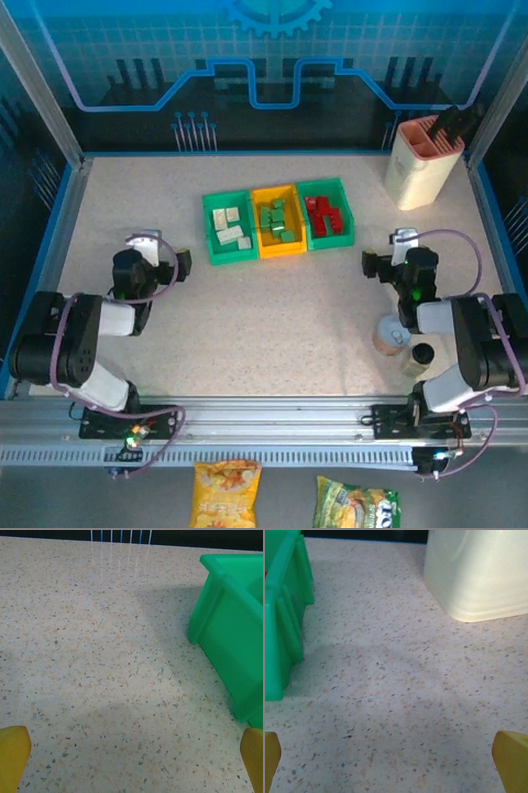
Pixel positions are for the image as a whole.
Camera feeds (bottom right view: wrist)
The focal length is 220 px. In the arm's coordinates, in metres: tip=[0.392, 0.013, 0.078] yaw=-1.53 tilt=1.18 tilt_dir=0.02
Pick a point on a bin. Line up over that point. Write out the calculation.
Bin: at (278, 634)
Spot straight below the gripper: (381, 779)
Error right in the image ≈ -0.073 m
Error up in the image ≈ 0.077 m
Image right, in the arm's axes = (cos(yaw), sin(yaw)) = (cos(-1.53), sin(-1.53)) = (0.041, -0.999)
Image up, in the arm's axes = (-sin(yaw), cos(yaw)) = (0.999, 0.041)
Move = error right × image right + error up × image up = -0.073 × (0.041, -0.999) + 0.077 × (0.999, 0.041) = (0.074, 0.076) m
Goal = tip + move = (0.392, 0.013) + (0.074, 0.076) = (0.466, 0.089) m
Length of the move = √(0.074² + 0.076²) = 0.106 m
Already lined up (within 0.02 m)? 0.106 ≥ 0.02, so no
